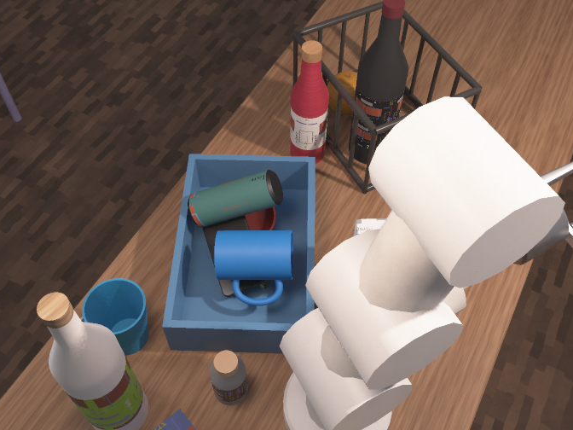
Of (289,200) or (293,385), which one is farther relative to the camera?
(289,200)

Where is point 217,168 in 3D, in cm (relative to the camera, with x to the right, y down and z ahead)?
(-11.0, -7.5, 102.1)

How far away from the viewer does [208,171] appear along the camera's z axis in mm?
1029

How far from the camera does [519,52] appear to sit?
1.263m

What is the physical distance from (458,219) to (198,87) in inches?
76.81

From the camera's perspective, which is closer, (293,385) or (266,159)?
(293,385)

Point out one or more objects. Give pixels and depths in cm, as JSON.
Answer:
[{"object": "mug", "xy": [254, 259], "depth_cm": 86.3}, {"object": "bottle", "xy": [228, 378], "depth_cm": 79.3}, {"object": "can", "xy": [235, 199], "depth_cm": 90.5}]

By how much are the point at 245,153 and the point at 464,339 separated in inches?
18.72

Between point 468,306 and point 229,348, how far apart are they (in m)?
0.355

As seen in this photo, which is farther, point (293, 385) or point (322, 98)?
point (322, 98)

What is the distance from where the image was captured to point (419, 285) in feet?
1.787

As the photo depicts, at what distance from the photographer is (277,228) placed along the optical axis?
101.5cm

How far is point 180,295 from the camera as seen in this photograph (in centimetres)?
90.4

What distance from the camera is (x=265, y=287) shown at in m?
0.945

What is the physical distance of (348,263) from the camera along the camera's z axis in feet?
1.975

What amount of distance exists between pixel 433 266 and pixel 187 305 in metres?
0.496

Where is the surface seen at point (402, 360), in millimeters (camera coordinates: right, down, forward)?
(107, 134, 586)

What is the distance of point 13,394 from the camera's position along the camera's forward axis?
0.860 m
